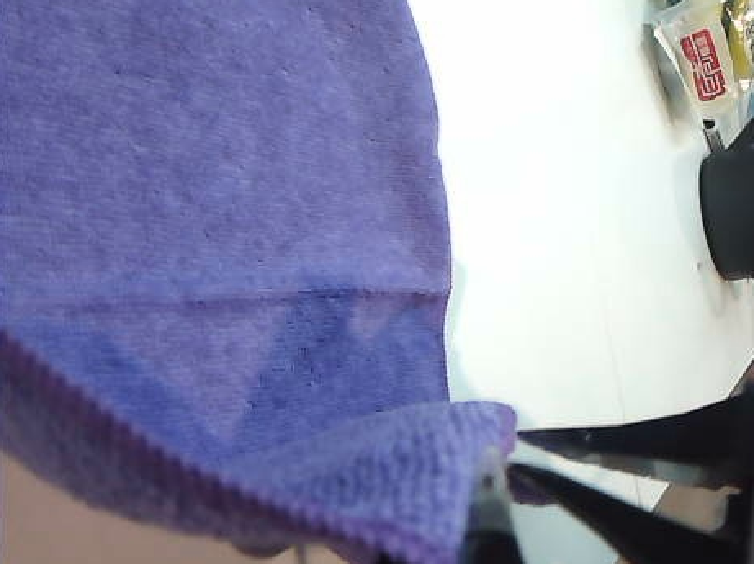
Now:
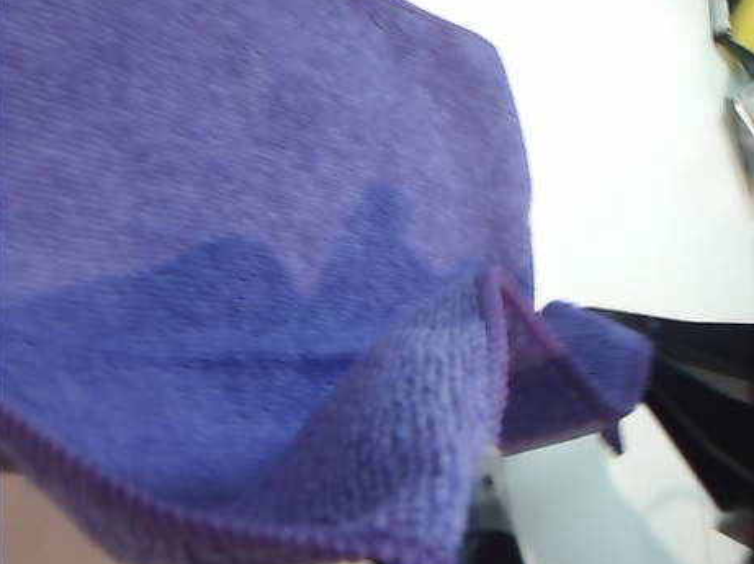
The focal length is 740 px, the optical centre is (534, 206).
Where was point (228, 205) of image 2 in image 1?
[87, 139]
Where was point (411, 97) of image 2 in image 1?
[298, 21]
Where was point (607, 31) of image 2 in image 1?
out of view
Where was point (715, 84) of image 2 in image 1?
[632, 9]
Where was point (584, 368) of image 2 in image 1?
moved
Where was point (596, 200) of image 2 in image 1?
[509, 129]
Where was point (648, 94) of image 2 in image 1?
[562, 19]
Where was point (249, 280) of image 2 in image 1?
[118, 220]
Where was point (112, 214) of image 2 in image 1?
out of view
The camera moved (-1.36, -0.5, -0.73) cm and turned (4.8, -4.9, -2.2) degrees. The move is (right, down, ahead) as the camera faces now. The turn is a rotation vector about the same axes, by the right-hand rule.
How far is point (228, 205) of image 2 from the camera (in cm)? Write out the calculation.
Match in image 1: (87, 139)
Lens distortion: small
Corrected for the turn = (87, 139) rotated by (-4.8, 4.9, 2.2) degrees = (173, 188)
Shift in x = 173 - 228 = -55 px
Pixels from centre = 173 - 534 = -361 px
Depth = (focal length · move right - pixels from centre · move ahead) / shift = (740 · (-1.36) - (-361) · (-0.73)) / (-55) = (-1006.4 - 263.53) / (-55) = -1269.93 / (-55) = 23.1 cm
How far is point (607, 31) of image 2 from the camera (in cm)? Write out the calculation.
Match in image 1: out of view, so can't triangulate
Depth ≈ 51.3 cm
